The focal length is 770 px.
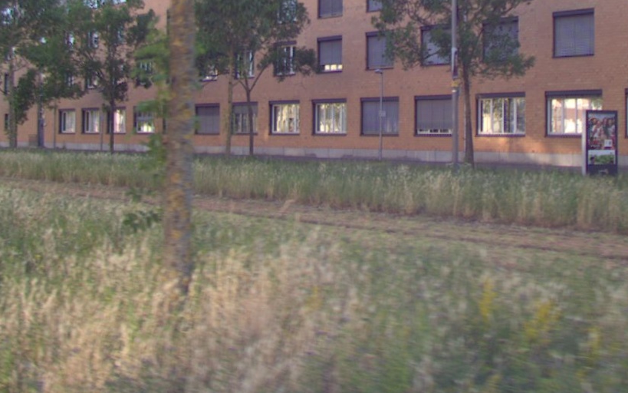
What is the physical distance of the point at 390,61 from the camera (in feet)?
134

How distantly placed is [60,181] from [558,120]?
22.3 m

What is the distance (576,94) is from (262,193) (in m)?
21.1

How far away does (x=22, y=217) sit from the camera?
8.72 meters

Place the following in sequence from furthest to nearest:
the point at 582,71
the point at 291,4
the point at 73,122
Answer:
the point at 73,122 > the point at 291,4 > the point at 582,71

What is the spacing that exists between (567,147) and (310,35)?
17.3 metres

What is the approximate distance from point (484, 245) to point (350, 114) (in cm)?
3239

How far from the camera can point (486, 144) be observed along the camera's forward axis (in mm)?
36618

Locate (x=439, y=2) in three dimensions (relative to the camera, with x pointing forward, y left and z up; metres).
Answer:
(26.58, -4.50, 6.71)

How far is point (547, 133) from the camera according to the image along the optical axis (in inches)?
1361

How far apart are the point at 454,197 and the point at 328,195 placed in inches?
112

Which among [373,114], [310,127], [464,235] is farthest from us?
[310,127]

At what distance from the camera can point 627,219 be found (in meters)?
11.6

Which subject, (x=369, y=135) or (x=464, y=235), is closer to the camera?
(x=464, y=235)

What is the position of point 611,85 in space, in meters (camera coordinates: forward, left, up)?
(32.03, -12.84, 4.61)

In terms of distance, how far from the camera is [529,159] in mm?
35094

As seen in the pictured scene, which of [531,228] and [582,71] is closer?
[531,228]

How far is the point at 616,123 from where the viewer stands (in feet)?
85.6

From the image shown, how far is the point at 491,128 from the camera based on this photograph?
36.8 m

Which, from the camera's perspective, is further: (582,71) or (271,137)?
(271,137)

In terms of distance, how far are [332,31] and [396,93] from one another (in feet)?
19.5

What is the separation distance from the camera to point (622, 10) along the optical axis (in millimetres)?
31542

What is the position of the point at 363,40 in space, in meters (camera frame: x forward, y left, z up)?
(41.70, -2.78, 8.41)
